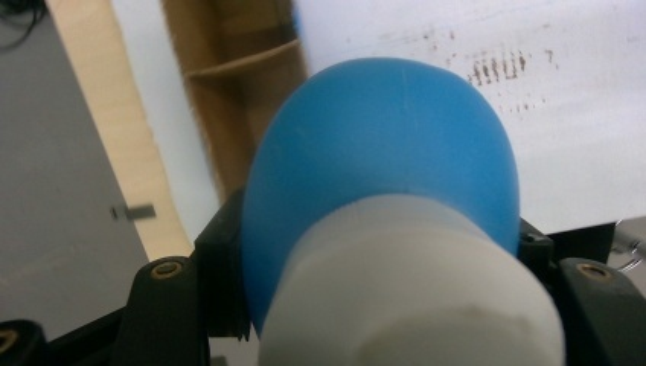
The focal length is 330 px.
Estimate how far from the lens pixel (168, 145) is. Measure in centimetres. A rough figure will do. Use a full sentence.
Pixel (168, 145) has a depth from the camera of 44 centimeters.
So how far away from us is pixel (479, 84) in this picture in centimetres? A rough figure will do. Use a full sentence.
Relative to the camera, pixel (479, 84) sits at a depth of 42 centimeters.
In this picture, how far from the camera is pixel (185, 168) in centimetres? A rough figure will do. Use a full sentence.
In this image, the depth of pixel (185, 168) is roughly 45 centimeters.
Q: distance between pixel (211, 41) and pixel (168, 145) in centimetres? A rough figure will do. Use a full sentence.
As the crow flies, pixel (211, 41) to pixel (168, 145) is 17 centimeters.
